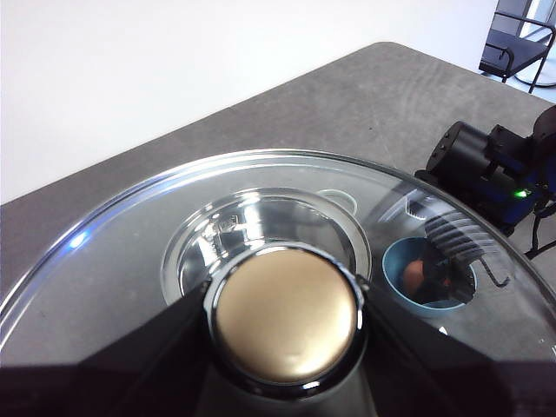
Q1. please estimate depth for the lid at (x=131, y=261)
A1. Approximately 7.0 inches

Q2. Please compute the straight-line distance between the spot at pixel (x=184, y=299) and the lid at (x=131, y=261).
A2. Approximately 3.1 inches

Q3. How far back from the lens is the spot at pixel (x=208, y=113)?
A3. Approximately 37.3 inches

